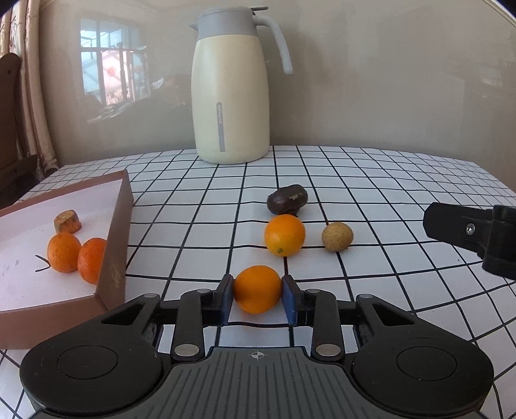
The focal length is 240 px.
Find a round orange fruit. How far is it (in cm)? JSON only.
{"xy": [257, 287], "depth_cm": 13.1}
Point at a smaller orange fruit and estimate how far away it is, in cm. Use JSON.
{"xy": [92, 250], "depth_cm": 15.5}
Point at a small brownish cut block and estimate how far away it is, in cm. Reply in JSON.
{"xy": [67, 221], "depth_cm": 21.2}
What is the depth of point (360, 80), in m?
0.401
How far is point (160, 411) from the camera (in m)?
0.037
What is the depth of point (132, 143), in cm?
49.3
